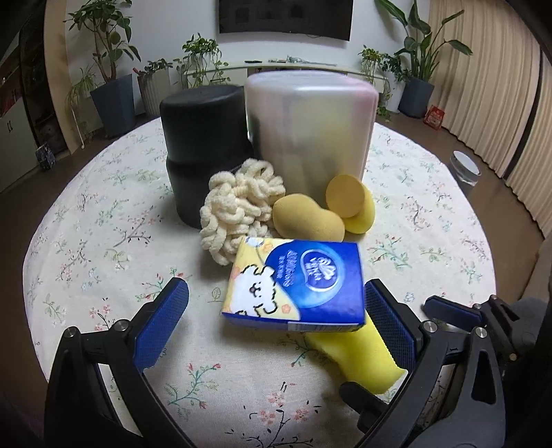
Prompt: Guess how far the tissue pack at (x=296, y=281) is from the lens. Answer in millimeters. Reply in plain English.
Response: The distance between the lens and the tissue pack at (x=296, y=281) is 105 millimeters.

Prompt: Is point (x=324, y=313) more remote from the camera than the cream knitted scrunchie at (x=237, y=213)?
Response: no

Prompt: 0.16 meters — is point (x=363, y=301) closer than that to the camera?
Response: yes

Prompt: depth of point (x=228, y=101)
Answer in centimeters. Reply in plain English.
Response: From the lens, point (x=228, y=101) is about 12.8 centimeters away.

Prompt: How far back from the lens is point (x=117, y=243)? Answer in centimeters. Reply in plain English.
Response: Along the camera's viewing axis, point (x=117, y=243) is 17.2 centimeters out.

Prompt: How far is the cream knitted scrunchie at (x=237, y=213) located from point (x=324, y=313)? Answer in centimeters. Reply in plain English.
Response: The cream knitted scrunchie at (x=237, y=213) and point (x=324, y=313) sit about 7.9 centimeters from each other.

